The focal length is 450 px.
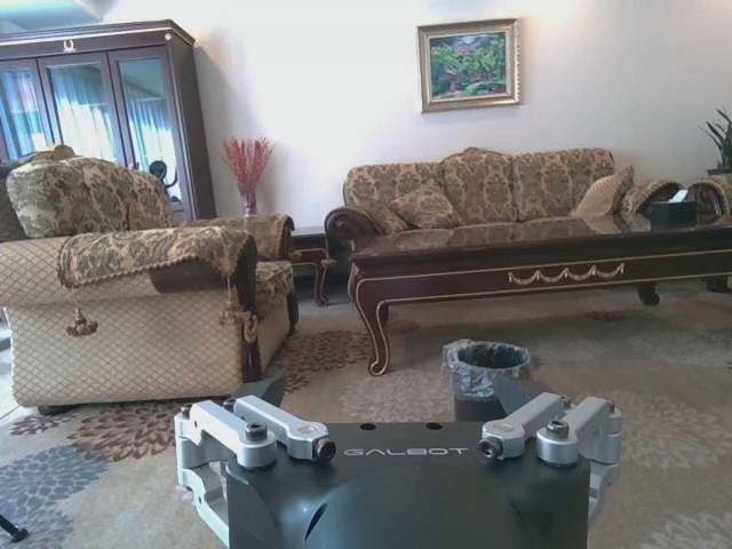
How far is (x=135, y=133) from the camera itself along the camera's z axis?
132.20 inches

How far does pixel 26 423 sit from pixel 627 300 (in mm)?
2979

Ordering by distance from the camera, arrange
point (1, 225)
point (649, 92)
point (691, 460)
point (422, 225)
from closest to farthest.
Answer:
point (691, 460) < point (1, 225) < point (422, 225) < point (649, 92)

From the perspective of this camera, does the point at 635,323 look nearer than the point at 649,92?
Yes

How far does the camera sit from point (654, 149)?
367.4 centimetres

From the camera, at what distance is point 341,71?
141.73 inches

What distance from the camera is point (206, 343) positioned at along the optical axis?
1.623 meters

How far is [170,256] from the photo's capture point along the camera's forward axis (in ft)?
4.684

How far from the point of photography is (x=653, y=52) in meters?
3.543

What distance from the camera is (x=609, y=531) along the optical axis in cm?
93.6

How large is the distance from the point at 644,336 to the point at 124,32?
3775 mm

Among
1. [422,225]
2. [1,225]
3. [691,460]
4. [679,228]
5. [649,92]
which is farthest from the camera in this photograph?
[649,92]

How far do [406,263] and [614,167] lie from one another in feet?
9.265

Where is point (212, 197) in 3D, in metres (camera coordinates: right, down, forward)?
(-1.305, -0.695, 3.768)

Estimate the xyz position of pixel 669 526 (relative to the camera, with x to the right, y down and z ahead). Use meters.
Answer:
(0.630, 0.515, 0.936)

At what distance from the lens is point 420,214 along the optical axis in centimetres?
320.8

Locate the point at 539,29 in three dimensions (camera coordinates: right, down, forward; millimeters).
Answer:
(1344, -1975, 3520)

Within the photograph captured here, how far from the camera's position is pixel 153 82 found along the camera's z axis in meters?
3.279

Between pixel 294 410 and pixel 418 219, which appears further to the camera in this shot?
pixel 418 219

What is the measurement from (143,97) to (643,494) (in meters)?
3.726

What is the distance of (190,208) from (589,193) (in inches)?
116.56

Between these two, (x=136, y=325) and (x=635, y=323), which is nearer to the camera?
(x=136, y=325)

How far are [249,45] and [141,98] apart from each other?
94.4 centimetres
